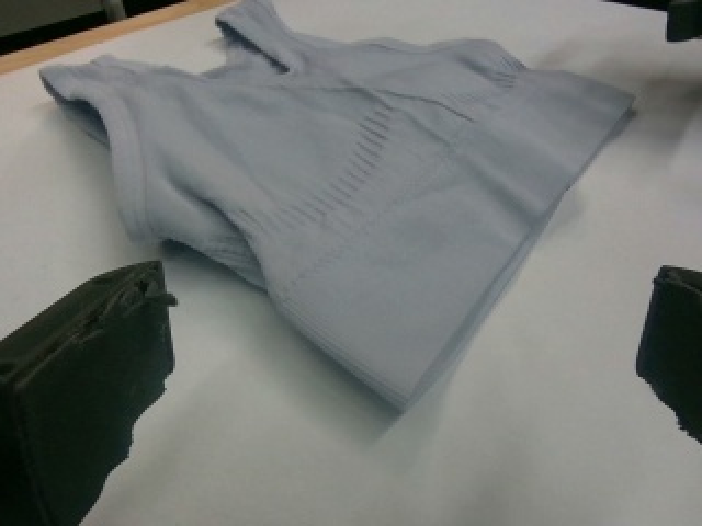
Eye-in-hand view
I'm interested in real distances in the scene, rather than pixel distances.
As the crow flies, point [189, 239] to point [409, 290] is 9.3 centimeters.
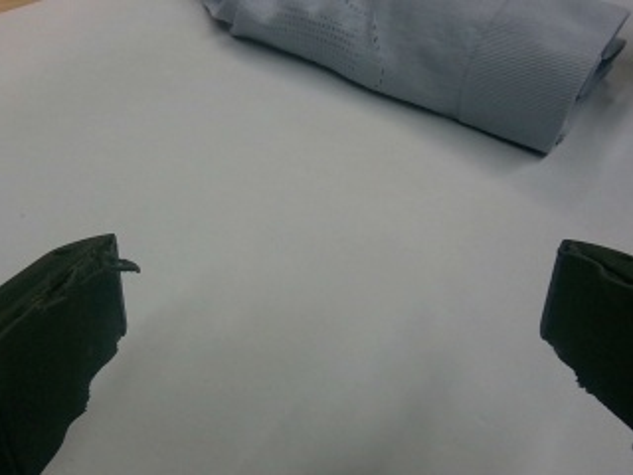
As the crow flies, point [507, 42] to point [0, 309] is 26.1 centimeters.
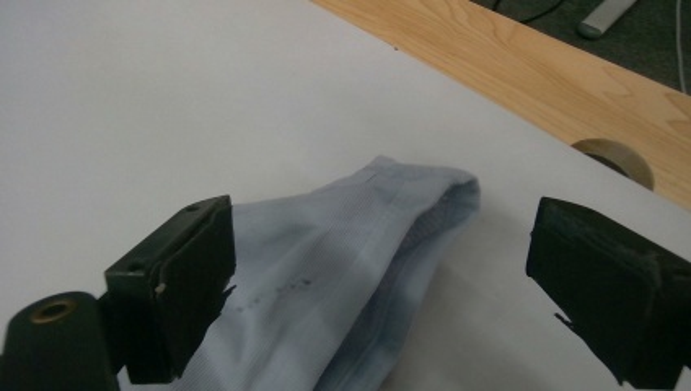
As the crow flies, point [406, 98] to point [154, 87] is 18.5 centimeters.
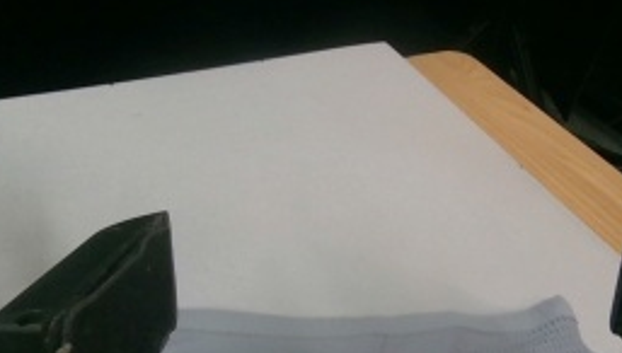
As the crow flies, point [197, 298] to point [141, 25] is 34.6 centimeters.
